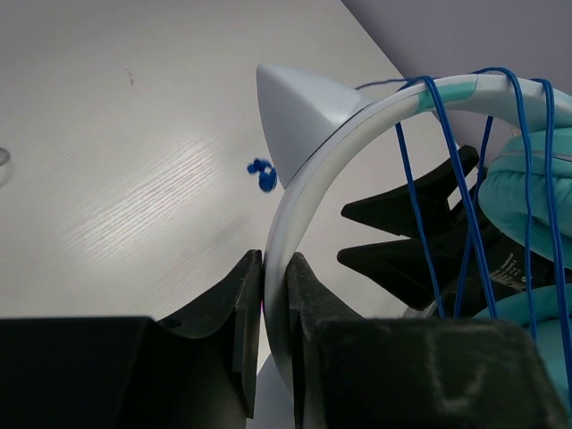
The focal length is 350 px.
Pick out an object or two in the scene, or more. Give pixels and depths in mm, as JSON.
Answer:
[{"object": "headphones", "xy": [314, 174], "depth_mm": 120}]

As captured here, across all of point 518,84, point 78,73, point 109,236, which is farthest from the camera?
point 78,73

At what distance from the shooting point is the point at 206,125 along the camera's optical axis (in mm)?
487

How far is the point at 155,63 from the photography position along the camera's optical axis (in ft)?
1.57

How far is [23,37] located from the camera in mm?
416

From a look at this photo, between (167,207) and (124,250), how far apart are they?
0.07 metres

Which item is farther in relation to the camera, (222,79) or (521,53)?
(521,53)

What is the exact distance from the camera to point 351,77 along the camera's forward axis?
2.079 ft

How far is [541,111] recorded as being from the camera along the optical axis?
0.13 meters

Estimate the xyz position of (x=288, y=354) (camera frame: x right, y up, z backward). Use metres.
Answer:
(0.000, -0.046, -0.119)

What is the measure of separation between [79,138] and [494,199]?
0.44 meters

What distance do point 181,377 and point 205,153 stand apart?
45.0cm

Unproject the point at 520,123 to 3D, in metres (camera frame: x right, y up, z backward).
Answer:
(0.089, 0.037, -0.132)

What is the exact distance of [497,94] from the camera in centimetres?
12.8

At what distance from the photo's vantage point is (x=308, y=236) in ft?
1.66

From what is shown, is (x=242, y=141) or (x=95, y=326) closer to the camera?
(x=95, y=326)

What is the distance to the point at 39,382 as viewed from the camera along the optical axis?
0.03 m

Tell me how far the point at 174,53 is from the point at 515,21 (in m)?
0.53
